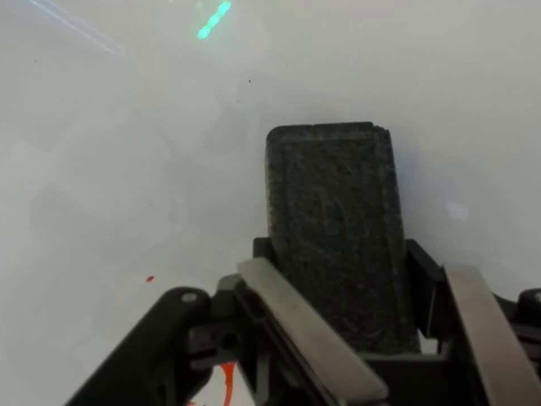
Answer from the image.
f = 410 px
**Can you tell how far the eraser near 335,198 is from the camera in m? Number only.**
0.154

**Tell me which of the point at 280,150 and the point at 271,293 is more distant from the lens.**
point at 280,150

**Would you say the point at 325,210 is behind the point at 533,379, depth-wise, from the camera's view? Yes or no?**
yes

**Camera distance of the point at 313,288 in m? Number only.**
0.146

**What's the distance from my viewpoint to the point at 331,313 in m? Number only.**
0.144

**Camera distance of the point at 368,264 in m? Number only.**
0.149

